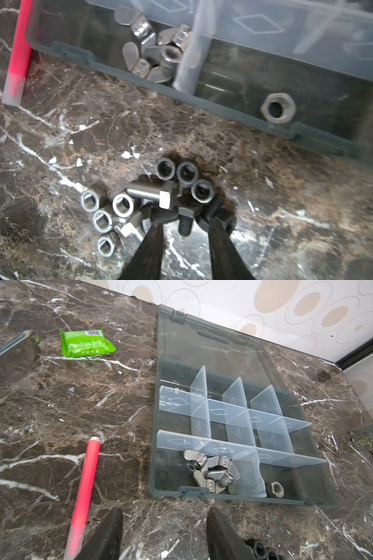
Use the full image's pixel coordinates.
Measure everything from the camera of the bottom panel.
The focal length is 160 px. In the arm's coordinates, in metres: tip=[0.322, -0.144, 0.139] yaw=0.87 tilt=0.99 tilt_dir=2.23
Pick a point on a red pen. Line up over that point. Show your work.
Red pen: pixel (86, 481)
Spot straight below the gripper: (131, 519)
Offset right in the image: about -0.059 m
Offset up in the image: about 0.038 m
Image right, in the arm's axes = (cos(yaw), sin(yaw)) = (cos(0.87), sin(0.87)) = (0.645, 0.764)
Image up, in the arm's axes = (-sin(yaw), cos(yaw)) = (-0.764, 0.645)
Move = offset right * image right + offset up * image up = -0.059 * (0.645, 0.764) + 0.038 * (-0.764, 0.645) = (-0.067, -0.021) m
Target = tip + move = (0.322, -0.144) + (-0.067, -0.021) = (0.255, -0.165) m
Length of the move = sqrt((-0.067)^2 + (-0.021)^2) = 0.070 m
Lined up to begin with (within 0.02 m)? 0.070 >= 0.02, so no
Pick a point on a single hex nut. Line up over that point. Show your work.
Single hex nut: pixel (275, 489)
Spot straight below the gripper: (131, 519)
Offset right in the image: about 0.239 m
Offset up in the image: about 0.038 m
Image right, in the arm's axes = (cos(yaw), sin(yaw)) = (cos(0.87), sin(0.87)) = (0.645, 0.764)
Image up, in the arm's axes = (-sin(yaw), cos(yaw)) = (-0.764, 0.645)
Move = offset right * image right + offset up * image up = 0.239 * (0.645, 0.764) + 0.038 * (-0.764, 0.645) = (0.125, 0.207) m
Target = tip + move = (0.322, -0.144) + (0.125, 0.207) = (0.447, 0.063) m
Length of the move = sqrt(0.125^2 + 0.207^2) = 0.242 m
Lined up to begin with (within 0.02 m)? 0.242 >= 0.02, so no
